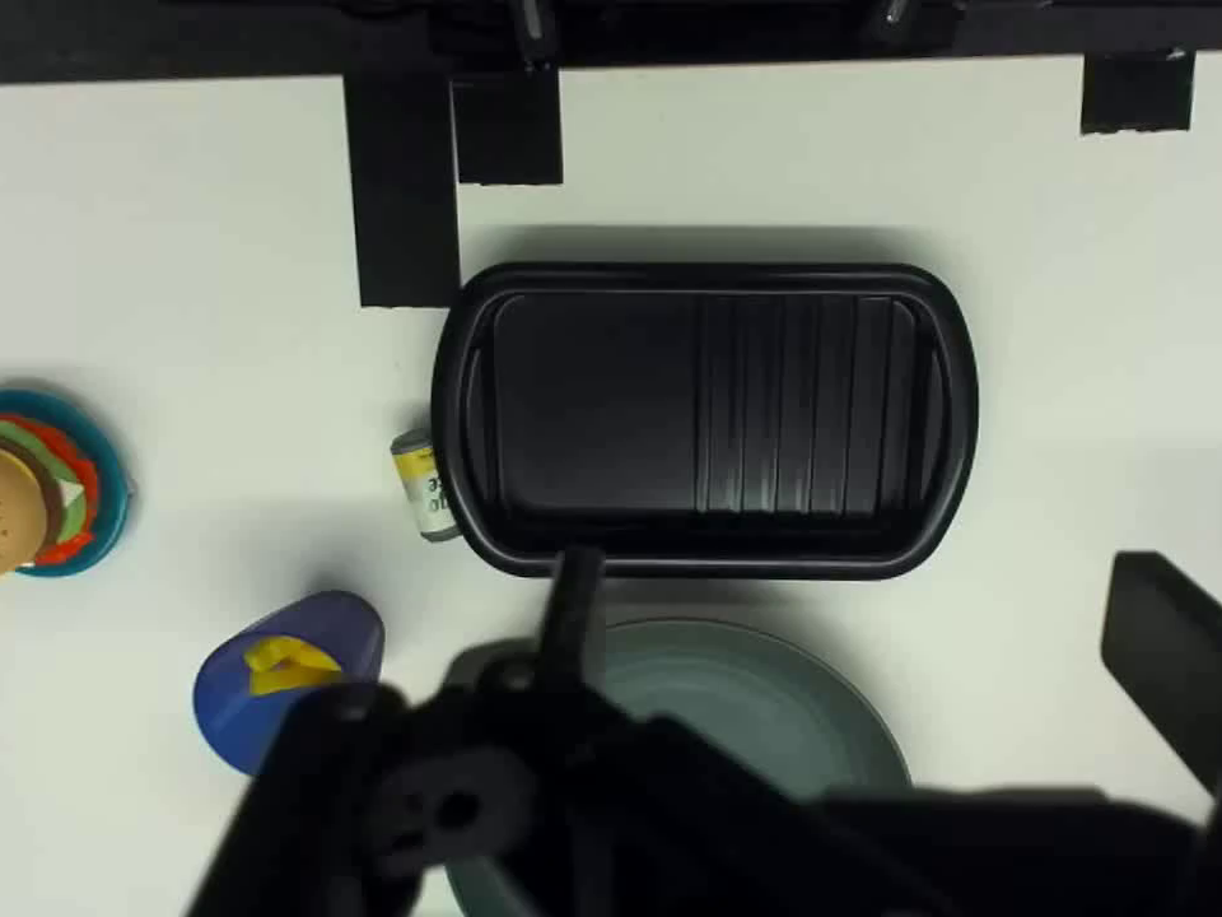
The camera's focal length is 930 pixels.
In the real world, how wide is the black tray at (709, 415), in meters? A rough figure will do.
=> 0.15 meters.
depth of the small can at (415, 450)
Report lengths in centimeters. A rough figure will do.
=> 45 centimeters.
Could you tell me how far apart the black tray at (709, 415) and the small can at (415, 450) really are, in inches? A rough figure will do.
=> 6 inches.
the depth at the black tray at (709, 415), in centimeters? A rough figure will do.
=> 47 centimeters.
